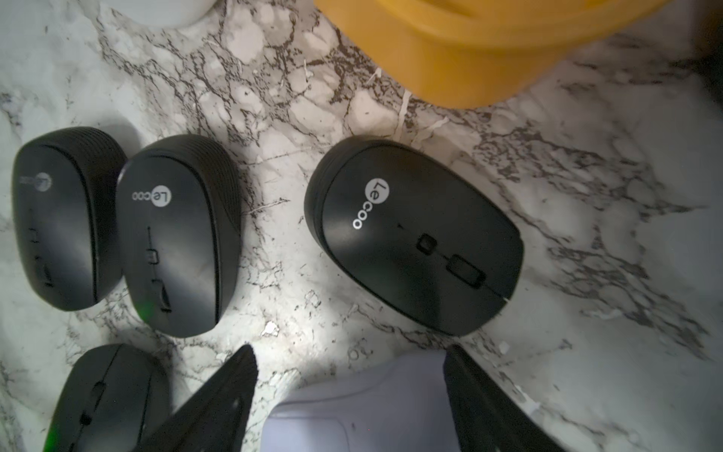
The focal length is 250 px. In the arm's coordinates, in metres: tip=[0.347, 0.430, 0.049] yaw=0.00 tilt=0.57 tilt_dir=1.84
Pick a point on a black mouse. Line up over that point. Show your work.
Black mouse: at (414, 238)
Going straight down, the gripper lands at: (364, 336)
Error right in the picture ≈ 0.022 m
Error up in the picture ≈ 0.045 m
Picture right, in the arm's axes = (cos(yaw), sin(yaw)) = (cos(0.00), sin(0.00)) = (1.000, 0.000)
Picture up, in the arm's axes = (-sin(yaw), cos(yaw)) = (0.000, 1.000)
Move = error right * picture right + error up * picture up = 0.022 * (1.000, 0.000) + 0.045 * (0.000, 1.000) = (0.022, 0.045) m
Target = tip + move = (0.347, 0.430) + (0.022, 0.045) = (0.369, 0.475) m
Length of the move = sqrt(0.022^2 + 0.045^2) = 0.050 m
Lined up to begin with (within 0.02 m)? 0.050 >= 0.02, so no
